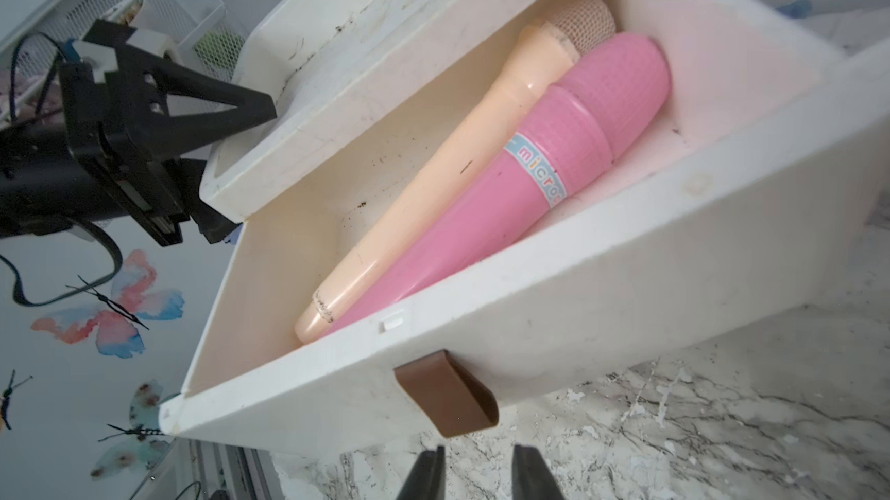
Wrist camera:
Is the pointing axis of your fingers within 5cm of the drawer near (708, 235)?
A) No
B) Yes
A)

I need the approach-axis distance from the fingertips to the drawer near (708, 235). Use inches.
0.5in

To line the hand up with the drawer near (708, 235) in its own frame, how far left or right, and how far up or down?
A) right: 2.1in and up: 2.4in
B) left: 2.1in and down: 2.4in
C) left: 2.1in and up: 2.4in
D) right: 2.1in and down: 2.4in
A)

